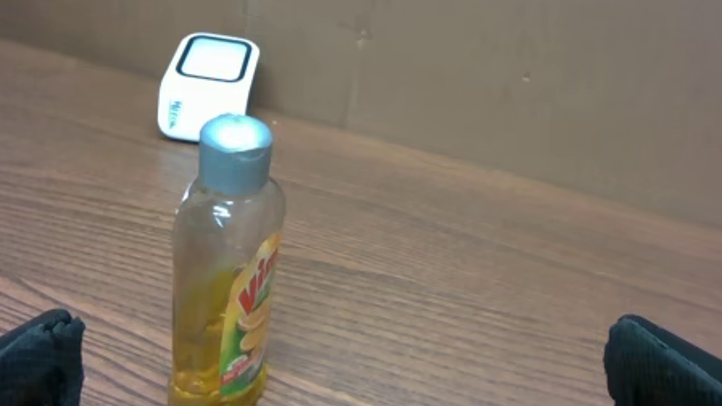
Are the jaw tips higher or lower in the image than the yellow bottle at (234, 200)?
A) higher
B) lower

B) lower

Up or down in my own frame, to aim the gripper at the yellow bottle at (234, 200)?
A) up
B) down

B) down

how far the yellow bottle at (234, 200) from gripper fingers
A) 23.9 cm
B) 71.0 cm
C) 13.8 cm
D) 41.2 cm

C) 13.8 cm

